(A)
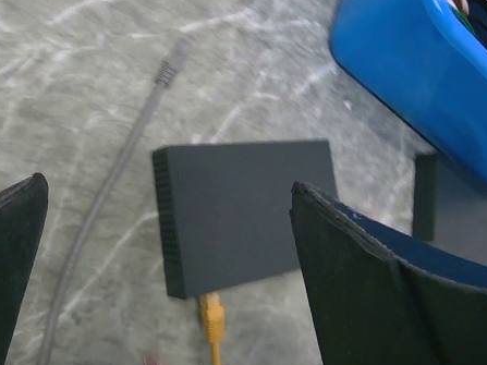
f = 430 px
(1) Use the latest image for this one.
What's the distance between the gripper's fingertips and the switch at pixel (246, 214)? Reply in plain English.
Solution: From the fingertips, the distance to the switch at pixel (246, 214) comes to 16.6 centimetres.
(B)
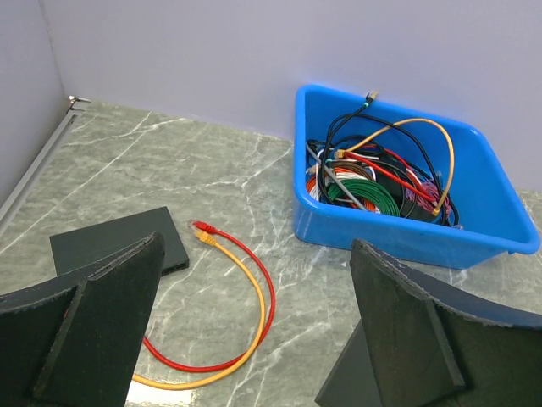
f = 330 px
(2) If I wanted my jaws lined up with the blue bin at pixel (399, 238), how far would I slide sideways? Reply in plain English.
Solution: The horizontal offset in the image from the tool tip to the blue bin at pixel (399, 238) is 20.0 centimetres to the right.
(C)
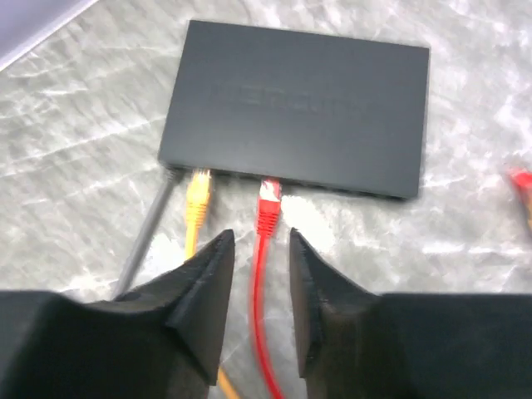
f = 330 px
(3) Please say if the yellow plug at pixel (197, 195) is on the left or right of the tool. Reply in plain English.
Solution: Compared with the jaws, the yellow plug at pixel (197, 195) is off to the left.
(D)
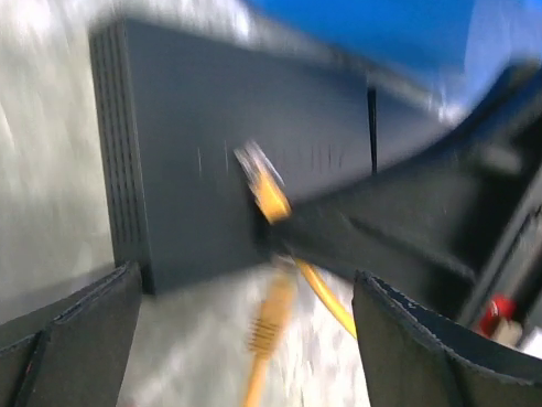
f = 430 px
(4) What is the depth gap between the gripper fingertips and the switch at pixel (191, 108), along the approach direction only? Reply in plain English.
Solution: Counting only the direction the gripper points, the switch at pixel (191, 108) is ahead of the jaw tips by 5.6 centimetres.
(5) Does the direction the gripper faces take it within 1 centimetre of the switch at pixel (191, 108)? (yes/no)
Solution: no
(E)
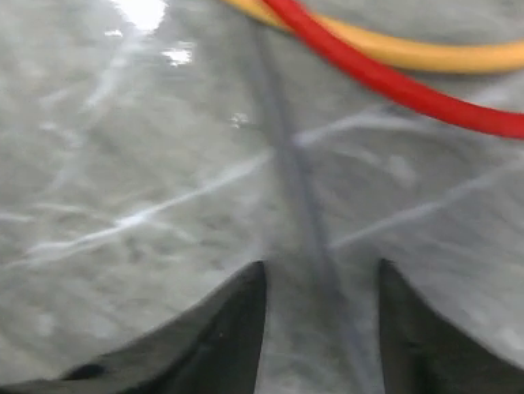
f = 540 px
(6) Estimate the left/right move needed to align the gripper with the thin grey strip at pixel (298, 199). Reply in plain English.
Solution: To be in line with the thin grey strip at pixel (298, 199), the fingertips should slide 0.5 centimetres to the left.
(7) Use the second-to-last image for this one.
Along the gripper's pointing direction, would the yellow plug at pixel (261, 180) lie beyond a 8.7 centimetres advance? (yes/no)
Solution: no
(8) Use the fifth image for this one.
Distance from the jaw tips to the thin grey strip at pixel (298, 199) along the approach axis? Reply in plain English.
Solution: The forward offset of the thin grey strip at pixel (298, 199) from the gripper's fingertips along the gripper's pointing direction is 1.3 centimetres.
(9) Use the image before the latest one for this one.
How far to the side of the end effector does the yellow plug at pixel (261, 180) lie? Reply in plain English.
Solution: With respect to the gripper tips, the lateral displacement of the yellow plug at pixel (261, 180) is 0.4 centimetres to the right.
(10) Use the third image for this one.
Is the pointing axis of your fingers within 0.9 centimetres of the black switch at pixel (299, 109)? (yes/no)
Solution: no
